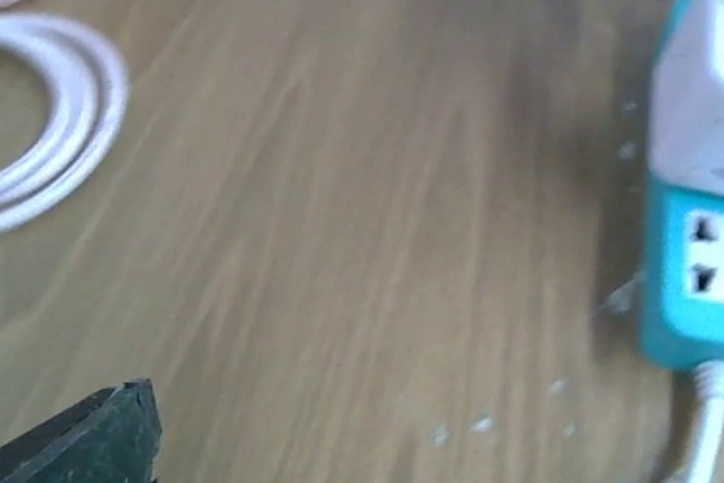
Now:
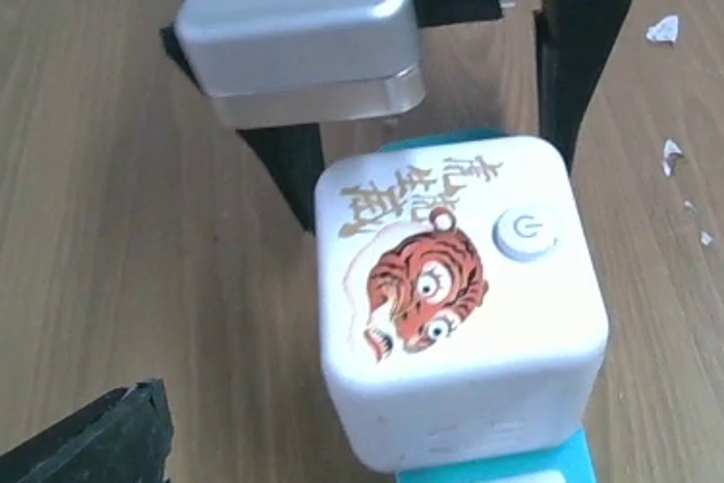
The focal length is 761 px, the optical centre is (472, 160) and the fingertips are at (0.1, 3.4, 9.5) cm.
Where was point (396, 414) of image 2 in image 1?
out of view
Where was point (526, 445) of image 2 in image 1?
out of view
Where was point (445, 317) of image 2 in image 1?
out of view
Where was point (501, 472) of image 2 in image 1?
out of view
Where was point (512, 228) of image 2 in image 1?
out of view
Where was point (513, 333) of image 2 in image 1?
out of view
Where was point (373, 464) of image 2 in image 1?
[663, 173]
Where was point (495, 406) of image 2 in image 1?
out of view
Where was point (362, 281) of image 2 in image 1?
out of view
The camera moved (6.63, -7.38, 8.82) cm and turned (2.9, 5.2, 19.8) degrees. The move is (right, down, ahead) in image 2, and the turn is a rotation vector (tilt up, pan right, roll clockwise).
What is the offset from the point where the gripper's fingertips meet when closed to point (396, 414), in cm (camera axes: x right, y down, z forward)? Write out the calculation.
Match in image 1: out of view, so can't triangulate
Depth ≈ 15.0 cm
Right of the camera = (x − centre x) × depth ÷ focal length = (396 − 472) × 15.0 ÷ 761 = -1.5 cm
Down from the camera = (y − centre y) × depth ÷ focal length = (414 − 160) × 15.0 ÷ 761 = 5.0 cm
Offset = (right, down, depth) − fingertips = (-1.5, 5.0, 15.0) − (0.1, 3.4, 9.5) = (-1.6, 1.6, 5.5) cm
Would the fingertips close on that exact spot? no
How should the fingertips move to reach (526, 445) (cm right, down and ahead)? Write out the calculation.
Match in image 1: out of view, so can't triangulate
Depth ≈ 18.0 cm
Right of the camera = (x − centre x) × depth ÷ focal length = (526 − 472) × 18.0 ÷ 761 = 1.3 cm
Down from the camera = (y − centre y) × depth ÷ focal length = (445 − 160) × 18.0 ÷ 761 = 6.7 cm
Offset = (right, down, depth) − fingertips = (1.3, 6.7, 18.0) − (0.1, 3.4, 9.5) = (1.2, 3.3, 8.5) cm
Would the fingertips close on that exact spot? no
